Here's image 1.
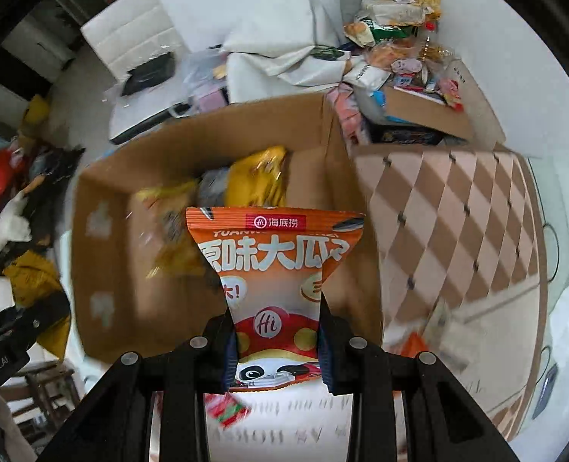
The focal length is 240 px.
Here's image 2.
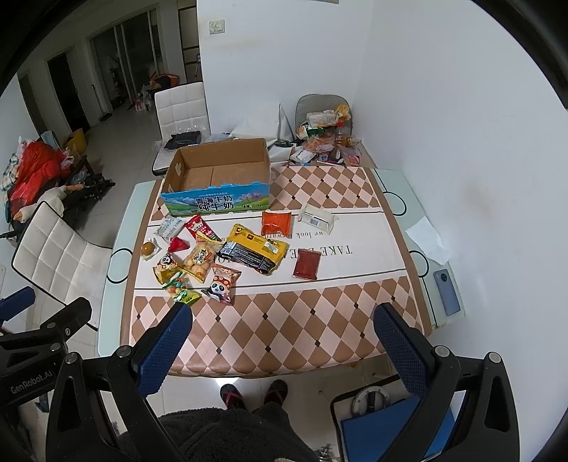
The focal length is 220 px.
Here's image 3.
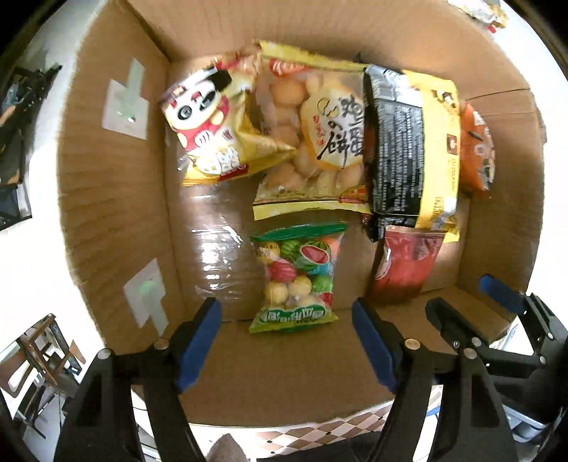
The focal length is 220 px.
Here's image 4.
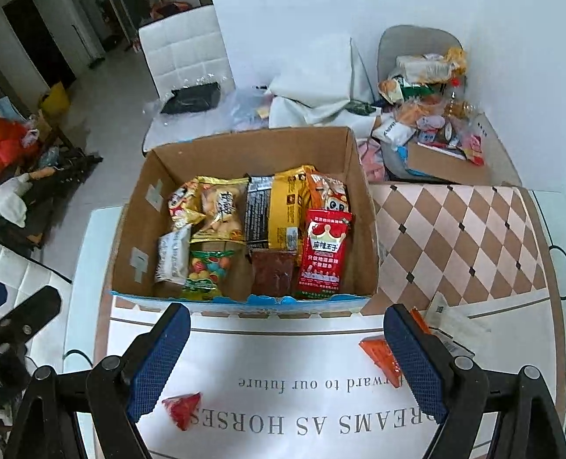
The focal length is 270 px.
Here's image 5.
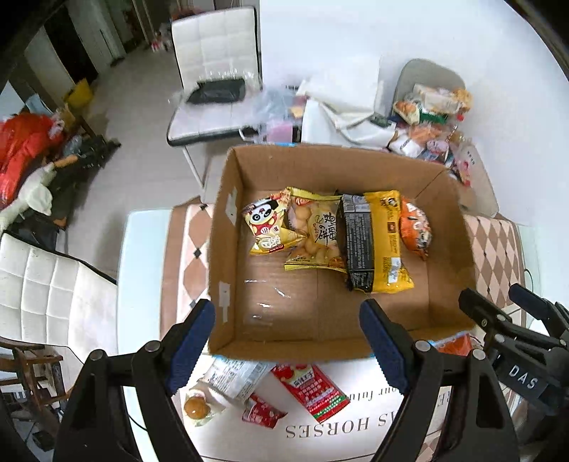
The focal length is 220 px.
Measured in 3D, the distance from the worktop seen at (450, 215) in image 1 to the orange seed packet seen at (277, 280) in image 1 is 30.1 cm.
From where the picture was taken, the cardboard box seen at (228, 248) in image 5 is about 26.6 cm away.
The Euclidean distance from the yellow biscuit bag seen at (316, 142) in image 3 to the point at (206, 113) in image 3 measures 6.5 cm.
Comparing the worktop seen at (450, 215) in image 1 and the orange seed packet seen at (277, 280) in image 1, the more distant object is the worktop.
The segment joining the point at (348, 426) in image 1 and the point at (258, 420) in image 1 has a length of 13.2 cm.
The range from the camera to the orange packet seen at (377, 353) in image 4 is 31.4 cm.
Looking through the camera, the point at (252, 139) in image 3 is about 10.9 cm away.
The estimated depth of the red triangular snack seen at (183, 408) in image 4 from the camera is 30.9 cm.
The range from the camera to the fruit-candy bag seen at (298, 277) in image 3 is 13.9 cm.
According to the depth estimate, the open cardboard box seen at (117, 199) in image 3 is 9.5 cm from the camera.
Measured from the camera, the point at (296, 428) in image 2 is 41.4 cm away.
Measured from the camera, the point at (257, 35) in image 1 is 54.1 cm away.
